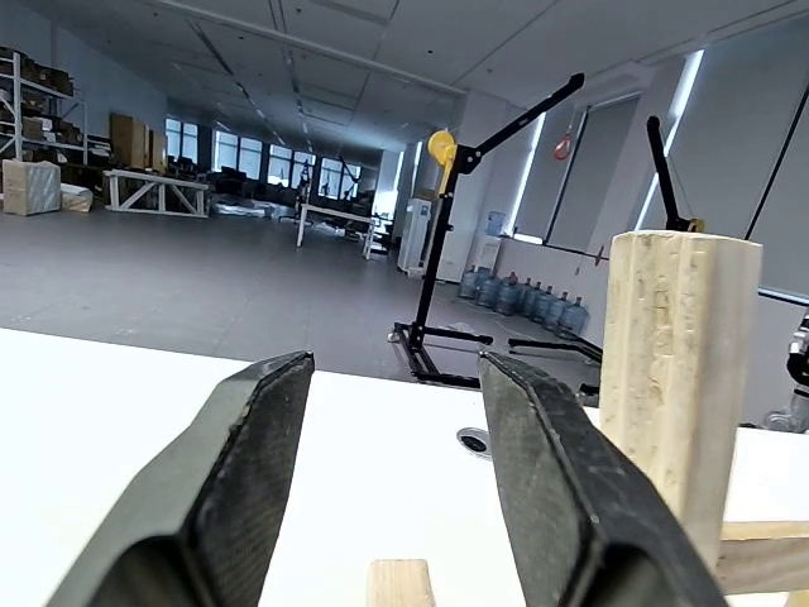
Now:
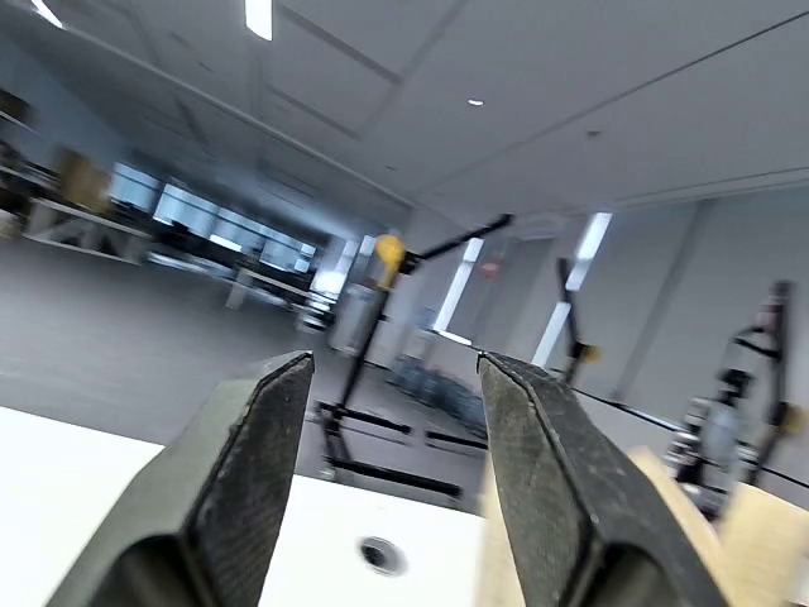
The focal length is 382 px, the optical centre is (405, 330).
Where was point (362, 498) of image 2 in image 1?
[454, 397]
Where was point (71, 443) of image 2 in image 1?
[184, 372]
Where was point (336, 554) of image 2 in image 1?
[436, 448]
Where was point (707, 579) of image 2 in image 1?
on the gripper
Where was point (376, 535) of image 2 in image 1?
[472, 427]
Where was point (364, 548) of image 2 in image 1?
[464, 437]
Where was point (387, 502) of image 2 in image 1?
[480, 399]
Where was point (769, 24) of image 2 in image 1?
out of view
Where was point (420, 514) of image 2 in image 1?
hidden
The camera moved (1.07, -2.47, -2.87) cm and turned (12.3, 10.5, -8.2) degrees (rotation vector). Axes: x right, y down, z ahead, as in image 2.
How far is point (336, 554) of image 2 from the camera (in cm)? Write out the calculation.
Match in image 1: (436, 448)
Lens distortion: small
With the camera's turn undone = (436, 448) rotated by (-12.3, -10.5, 8.2) degrees = (340, 545)
Disparity in y = 545 - 554 = -9 px, too small to triangulate
Estimated depth: about 38.6 cm
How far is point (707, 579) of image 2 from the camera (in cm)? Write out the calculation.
Match in image 1: it moves with the camera, so can't triangulate
Estimated depth: about 4.5 cm
